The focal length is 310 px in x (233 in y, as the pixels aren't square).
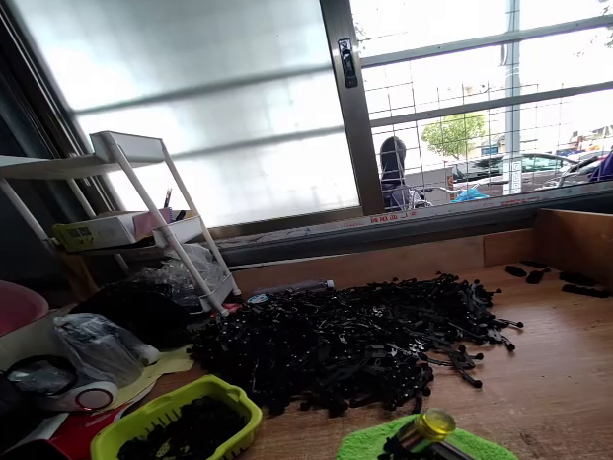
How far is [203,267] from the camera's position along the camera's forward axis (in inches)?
31.12

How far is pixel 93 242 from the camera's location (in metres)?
0.691

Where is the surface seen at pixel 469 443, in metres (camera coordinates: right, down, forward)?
(0.169, 0.291, 0.255)

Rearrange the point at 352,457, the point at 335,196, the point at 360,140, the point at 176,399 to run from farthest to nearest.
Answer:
the point at 335,196, the point at 360,140, the point at 176,399, the point at 352,457

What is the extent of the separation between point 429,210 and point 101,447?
3.017 ft

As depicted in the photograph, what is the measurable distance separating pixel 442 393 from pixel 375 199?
65.5 cm

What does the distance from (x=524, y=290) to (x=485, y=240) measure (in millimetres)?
282

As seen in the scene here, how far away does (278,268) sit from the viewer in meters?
0.900

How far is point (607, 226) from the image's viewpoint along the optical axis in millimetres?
619

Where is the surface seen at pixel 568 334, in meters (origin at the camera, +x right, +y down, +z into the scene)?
(0.452, 0.233, 0.463)

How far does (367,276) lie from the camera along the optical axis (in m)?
0.919

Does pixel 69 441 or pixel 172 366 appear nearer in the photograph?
pixel 69 441

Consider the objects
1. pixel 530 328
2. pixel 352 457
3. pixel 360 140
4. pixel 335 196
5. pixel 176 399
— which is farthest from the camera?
pixel 335 196

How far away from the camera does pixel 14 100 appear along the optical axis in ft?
2.830

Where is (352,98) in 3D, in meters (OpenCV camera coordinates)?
(0.115, -0.405, 0.845)

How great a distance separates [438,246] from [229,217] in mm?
630

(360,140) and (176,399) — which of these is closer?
(176,399)

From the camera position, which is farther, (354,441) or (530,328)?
(530,328)

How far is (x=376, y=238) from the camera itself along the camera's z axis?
887 mm

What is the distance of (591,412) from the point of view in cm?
29.0

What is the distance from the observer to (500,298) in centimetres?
63.2

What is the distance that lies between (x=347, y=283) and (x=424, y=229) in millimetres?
301

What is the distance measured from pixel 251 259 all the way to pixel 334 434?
65.6 cm
